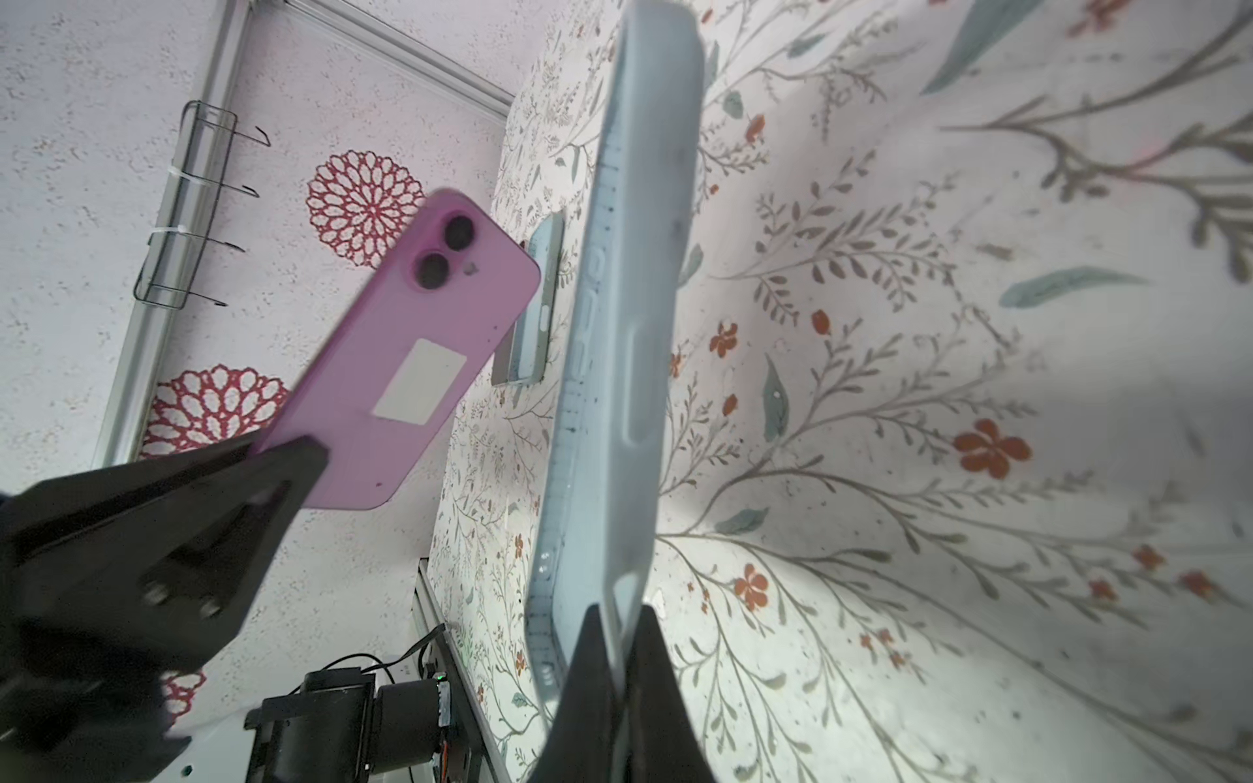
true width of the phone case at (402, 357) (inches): 2.6
